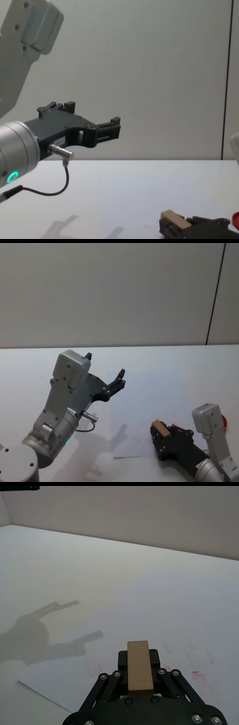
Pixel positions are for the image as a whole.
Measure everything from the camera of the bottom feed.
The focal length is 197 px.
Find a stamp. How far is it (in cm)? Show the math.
Pixel: (139, 666)
Edges: (127, 667), (150, 666)
Apparent size = sqrt((150 - 127)^2 + (667 - 666)^2) = 23 px
Actual size ≈ 1.7 cm
Depth = focal length * actual size / apparent size = 197 * 1.7 / 23 = 14.6 cm
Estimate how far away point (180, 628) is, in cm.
24.1
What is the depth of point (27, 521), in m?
0.700
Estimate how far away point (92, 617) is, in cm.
26.1
